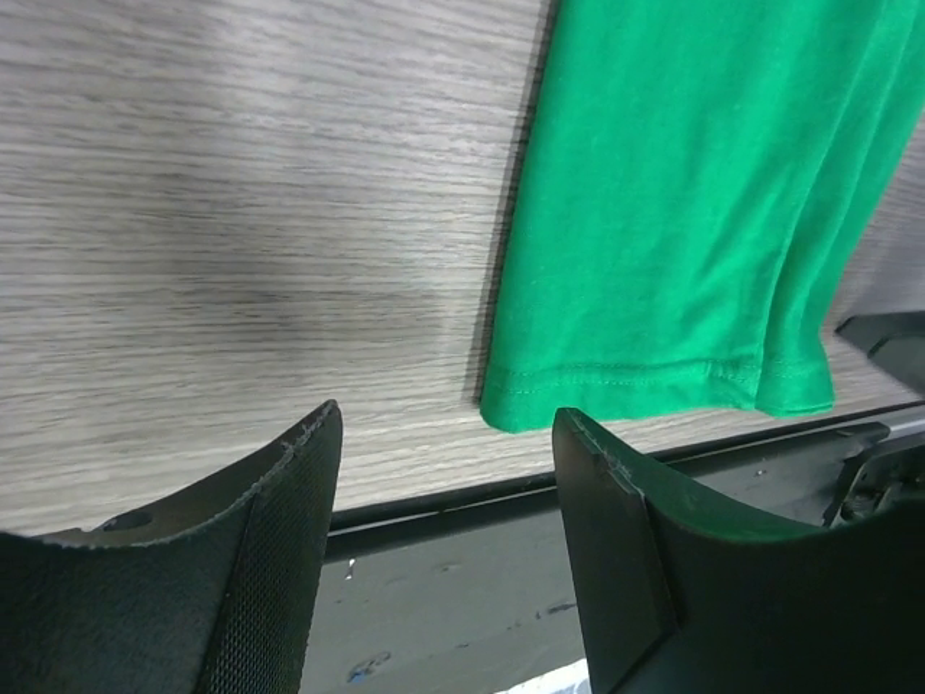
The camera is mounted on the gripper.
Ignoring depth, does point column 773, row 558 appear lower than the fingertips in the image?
yes

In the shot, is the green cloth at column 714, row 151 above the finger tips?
yes

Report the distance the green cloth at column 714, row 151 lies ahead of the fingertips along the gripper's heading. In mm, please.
~87 millimeters

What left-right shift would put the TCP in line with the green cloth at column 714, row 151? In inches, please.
3 inches to the right

